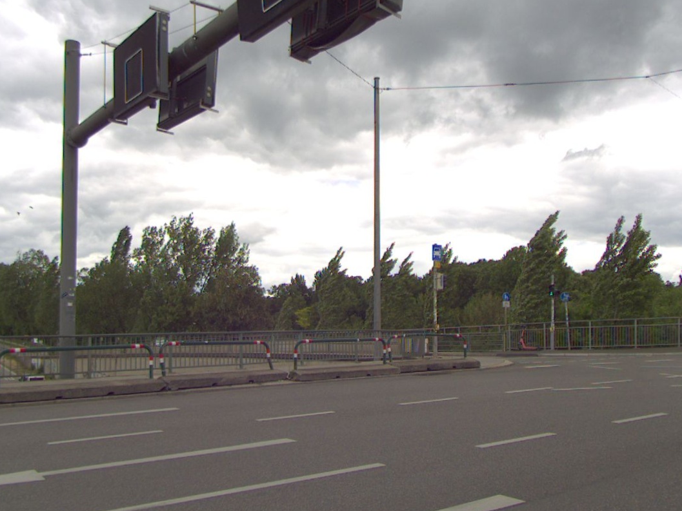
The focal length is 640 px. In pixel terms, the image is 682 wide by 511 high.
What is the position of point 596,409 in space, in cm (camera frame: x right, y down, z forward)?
(378, 222, 971)

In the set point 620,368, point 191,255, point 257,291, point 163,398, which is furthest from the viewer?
point 191,255

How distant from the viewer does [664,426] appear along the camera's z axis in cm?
834

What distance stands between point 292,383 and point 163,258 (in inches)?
2663

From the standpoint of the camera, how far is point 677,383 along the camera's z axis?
13668 mm

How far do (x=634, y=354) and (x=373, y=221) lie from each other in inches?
440

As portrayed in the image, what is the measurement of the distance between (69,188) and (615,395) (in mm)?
12358

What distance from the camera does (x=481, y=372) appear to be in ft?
52.3

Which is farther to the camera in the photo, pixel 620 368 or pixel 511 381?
pixel 620 368

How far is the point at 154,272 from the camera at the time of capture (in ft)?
249

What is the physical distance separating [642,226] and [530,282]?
6.01 m

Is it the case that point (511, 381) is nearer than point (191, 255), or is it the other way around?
point (511, 381)

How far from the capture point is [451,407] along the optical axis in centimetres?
994

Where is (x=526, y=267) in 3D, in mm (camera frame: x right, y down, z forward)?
(9983, 648, 35528)

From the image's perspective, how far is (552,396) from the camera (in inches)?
446

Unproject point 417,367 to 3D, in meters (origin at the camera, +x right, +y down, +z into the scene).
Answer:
(2.05, 2.94, 17.37)

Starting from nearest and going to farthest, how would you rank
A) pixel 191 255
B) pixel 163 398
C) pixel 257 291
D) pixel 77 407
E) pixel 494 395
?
pixel 77 407 < pixel 163 398 < pixel 494 395 < pixel 257 291 < pixel 191 255

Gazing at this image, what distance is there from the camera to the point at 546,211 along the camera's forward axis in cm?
3661

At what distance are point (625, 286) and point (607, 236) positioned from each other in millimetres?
2663

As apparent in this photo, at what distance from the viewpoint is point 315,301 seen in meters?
49.5

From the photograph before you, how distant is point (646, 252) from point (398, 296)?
2280 cm

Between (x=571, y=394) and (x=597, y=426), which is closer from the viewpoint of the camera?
(x=597, y=426)

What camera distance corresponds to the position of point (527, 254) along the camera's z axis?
36.1 m
